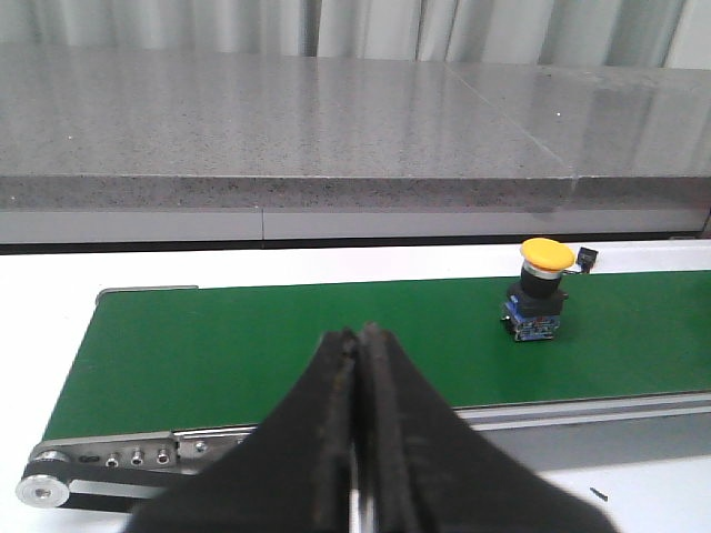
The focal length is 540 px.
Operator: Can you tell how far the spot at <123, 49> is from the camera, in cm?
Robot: 109.0 centimetres
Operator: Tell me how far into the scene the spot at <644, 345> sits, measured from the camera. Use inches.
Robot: 16.8 inches
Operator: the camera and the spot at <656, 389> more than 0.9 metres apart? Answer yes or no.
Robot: no
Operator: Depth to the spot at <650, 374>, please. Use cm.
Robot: 39.8 centimetres
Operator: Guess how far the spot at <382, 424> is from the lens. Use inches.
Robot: 3.2 inches
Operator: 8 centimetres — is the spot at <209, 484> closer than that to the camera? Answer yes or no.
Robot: yes
